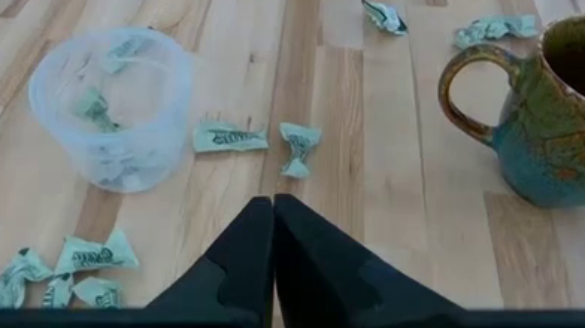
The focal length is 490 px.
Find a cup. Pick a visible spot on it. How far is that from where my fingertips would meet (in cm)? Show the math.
Where the fingertips would meet: pixel (278, 217), depth ≈ 11.0 cm
Cup: pixel (126, 66), depth ≈ 37.0 cm
Forward = object depth - fingertip depth = 37.0 - 11.0 = 26.0 cm
Right of the fingertips ≈ -9.2 cm
Down from the fingertips ≈ -7.0 cm
Straight-line distance = sqrt(forward^2 + right^2 + down^2) = sqrt(26.0^2 + (-9.2)^2 + (-7.0)^2) = 28.5 cm
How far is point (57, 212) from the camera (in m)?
0.349
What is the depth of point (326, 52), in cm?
45.3
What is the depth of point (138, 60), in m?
0.363
